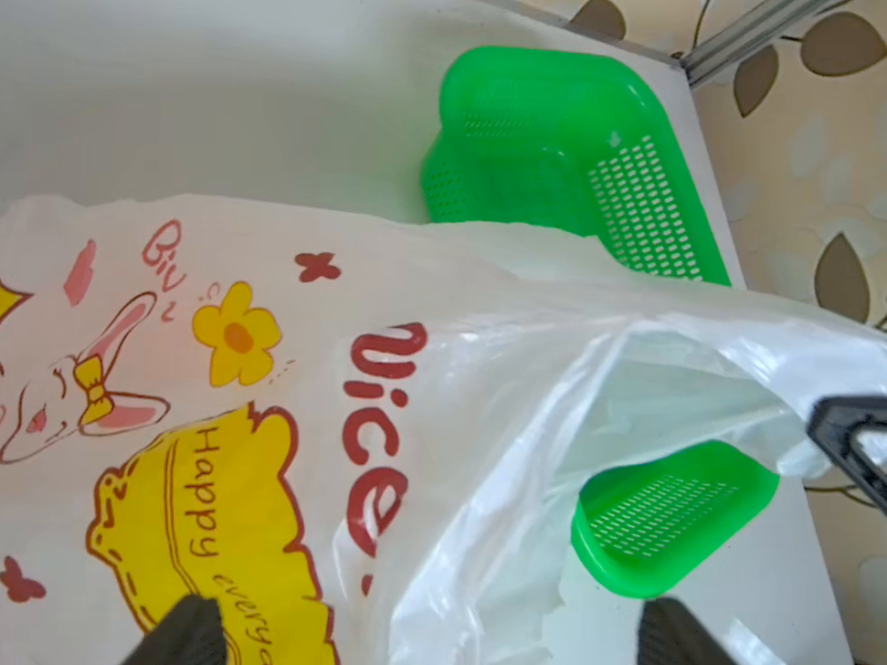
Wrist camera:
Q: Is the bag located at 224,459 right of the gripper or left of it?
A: Left, that's it.
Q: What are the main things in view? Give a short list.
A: White printed plastic bag, two green baskets, white surface, leaf-patterned wall covering
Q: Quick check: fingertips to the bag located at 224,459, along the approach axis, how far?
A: About 8.7 cm, forward only.
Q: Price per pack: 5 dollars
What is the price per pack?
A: 5 dollars
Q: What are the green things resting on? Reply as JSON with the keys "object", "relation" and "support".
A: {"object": "green baskets", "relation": "on", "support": "white surface"}
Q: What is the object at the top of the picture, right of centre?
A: A green plastic basket
